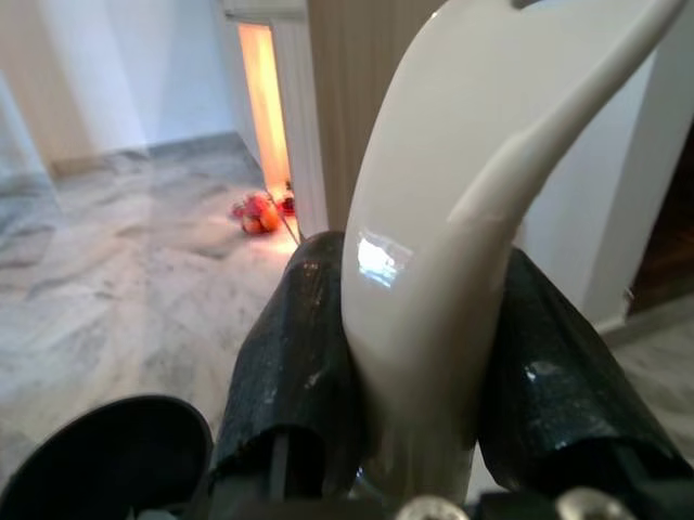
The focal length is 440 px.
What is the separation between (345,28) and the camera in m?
0.922

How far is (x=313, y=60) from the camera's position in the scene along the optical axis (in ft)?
3.083

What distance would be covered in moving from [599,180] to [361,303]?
0.975 m

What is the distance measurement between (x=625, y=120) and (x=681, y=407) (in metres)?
0.621

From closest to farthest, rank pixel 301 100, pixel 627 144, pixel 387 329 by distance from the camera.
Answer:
pixel 387 329 → pixel 627 144 → pixel 301 100

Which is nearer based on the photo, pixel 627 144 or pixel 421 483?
pixel 421 483

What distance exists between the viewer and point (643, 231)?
907mm

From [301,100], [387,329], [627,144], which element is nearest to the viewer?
[387,329]

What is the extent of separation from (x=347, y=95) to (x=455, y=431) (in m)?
1.010

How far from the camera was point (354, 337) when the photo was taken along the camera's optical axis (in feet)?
0.193

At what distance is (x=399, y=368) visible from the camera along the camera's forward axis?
0.058m

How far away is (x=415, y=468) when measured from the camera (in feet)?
0.211

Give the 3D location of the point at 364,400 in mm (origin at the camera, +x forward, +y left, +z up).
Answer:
(62, -3, -21)

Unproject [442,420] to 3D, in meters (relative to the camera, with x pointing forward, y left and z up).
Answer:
(0.061, -0.013, -0.023)

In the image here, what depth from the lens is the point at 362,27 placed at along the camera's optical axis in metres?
0.932

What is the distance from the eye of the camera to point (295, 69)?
3.687ft

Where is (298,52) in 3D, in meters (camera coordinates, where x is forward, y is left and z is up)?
(1.061, 0.116, 0.489)

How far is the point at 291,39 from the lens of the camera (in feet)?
3.600

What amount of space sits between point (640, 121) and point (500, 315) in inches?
36.43

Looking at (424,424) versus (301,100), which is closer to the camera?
(424,424)

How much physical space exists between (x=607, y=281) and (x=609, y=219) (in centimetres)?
15.7

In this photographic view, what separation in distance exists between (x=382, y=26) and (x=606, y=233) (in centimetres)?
63.8

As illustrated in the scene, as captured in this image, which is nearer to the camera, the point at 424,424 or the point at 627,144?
the point at 424,424
